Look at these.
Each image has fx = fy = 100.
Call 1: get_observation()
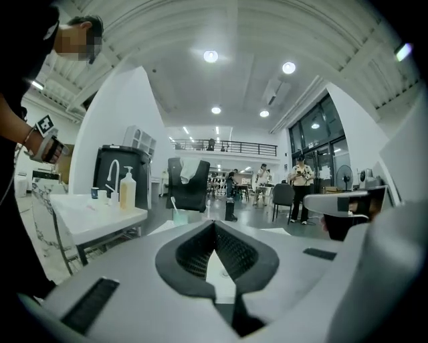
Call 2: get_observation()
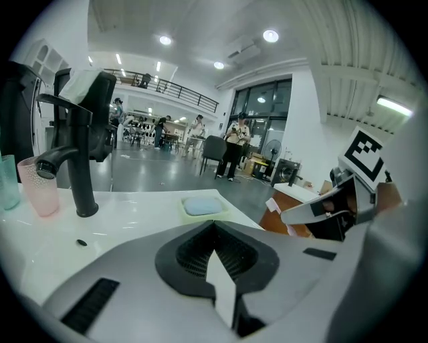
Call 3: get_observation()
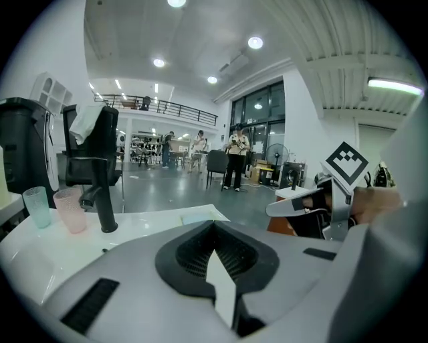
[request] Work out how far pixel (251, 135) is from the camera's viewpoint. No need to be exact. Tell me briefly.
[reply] The depth is 4.4 m.
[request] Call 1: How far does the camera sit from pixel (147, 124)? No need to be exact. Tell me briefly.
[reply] That's 2.4 m.
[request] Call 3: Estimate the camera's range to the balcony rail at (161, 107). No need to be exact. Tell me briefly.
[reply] It's 4.6 m away.
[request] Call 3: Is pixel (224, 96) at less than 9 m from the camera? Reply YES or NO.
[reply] YES
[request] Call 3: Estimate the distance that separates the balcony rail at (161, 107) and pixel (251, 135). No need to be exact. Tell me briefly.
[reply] That's roughly 4.9 m.
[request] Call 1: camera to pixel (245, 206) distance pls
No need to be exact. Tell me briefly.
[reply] Approximately 3.3 m.
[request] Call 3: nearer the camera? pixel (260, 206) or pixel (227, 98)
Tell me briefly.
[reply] That would be pixel (260, 206).
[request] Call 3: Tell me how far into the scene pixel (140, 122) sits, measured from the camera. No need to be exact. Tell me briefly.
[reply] Estimated at 4.2 m.
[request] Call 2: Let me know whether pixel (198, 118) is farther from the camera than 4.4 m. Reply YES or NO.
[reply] NO
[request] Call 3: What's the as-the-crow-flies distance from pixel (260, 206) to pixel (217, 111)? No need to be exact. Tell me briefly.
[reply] Straight line: 6.4 m.
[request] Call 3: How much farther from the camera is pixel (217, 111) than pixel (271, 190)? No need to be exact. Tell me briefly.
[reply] 3.6 m, approximately.
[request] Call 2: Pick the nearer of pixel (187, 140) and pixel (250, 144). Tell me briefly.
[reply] The nearer one is pixel (187, 140).
